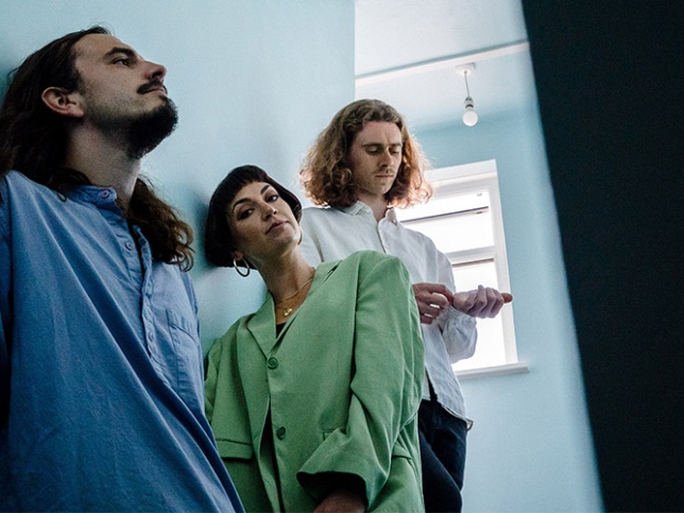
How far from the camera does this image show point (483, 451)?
12.7ft

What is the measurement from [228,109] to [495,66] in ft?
7.82

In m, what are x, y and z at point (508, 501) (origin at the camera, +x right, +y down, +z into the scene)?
(0.69, 1.01, 3.74)

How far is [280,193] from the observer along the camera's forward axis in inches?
84.5

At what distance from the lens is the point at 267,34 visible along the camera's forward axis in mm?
2800

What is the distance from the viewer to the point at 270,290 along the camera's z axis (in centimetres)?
205

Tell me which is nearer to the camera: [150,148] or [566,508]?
[150,148]

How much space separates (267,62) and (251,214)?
87cm

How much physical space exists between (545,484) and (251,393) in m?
2.30

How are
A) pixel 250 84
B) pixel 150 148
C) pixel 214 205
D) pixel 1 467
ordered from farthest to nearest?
pixel 250 84 > pixel 214 205 > pixel 150 148 > pixel 1 467

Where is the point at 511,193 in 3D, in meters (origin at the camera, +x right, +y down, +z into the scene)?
(0.84, -0.31, 4.52)

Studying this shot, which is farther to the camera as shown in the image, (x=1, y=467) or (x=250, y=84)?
(x=250, y=84)

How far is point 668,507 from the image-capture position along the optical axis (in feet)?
0.93

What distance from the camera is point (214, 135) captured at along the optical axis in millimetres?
2262

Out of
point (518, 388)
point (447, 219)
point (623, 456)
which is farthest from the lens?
point (447, 219)

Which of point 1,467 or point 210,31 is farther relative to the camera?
point 210,31

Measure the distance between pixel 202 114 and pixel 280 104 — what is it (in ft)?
2.15

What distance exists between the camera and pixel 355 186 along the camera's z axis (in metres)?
2.57

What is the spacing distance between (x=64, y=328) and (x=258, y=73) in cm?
160

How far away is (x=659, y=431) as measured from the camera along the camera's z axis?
29cm

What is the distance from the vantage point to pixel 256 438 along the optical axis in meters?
1.69

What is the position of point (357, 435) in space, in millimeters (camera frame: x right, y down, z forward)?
(26, 312, 1559)

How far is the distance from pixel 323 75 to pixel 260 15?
64cm
